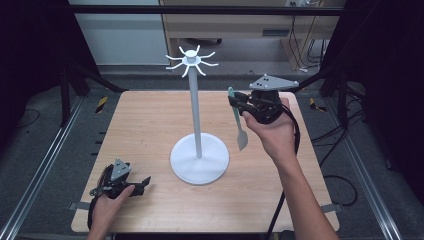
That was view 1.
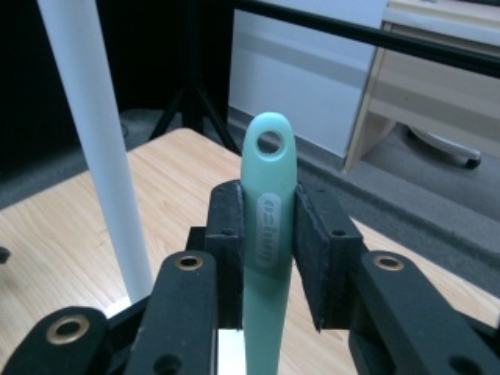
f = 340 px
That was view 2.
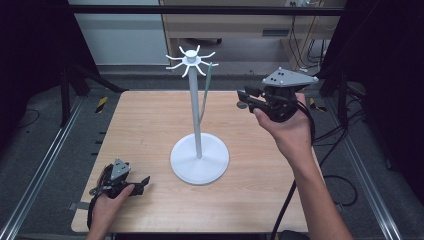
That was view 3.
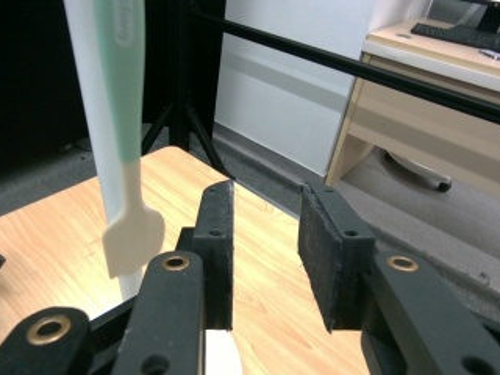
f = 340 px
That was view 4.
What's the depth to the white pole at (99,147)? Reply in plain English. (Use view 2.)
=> The depth is 148 millimetres.
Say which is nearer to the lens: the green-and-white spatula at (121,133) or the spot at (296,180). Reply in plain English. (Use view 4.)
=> The green-and-white spatula at (121,133), I think.
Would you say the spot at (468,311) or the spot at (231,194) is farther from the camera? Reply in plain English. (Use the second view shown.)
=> The spot at (468,311).
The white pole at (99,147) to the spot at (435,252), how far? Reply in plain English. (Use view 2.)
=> Around 1388 millimetres.
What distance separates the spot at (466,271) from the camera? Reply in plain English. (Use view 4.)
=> Around 1358 millimetres.
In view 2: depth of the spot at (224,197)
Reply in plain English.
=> Looks like 93 millimetres.
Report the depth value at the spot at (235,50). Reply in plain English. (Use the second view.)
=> The camera is 1654 millimetres from the spot at (235,50).
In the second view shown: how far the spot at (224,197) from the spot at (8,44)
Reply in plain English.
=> Somewhere around 1409 millimetres.
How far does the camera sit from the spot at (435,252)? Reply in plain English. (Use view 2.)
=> Roughly 1283 millimetres from the viewpoint.
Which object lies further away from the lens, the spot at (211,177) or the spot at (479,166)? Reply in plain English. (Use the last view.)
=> the spot at (479,166)
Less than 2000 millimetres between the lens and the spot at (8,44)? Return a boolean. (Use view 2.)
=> True
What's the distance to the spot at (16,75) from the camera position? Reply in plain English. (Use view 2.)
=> It's roughly 1195 millimetres from the lens.
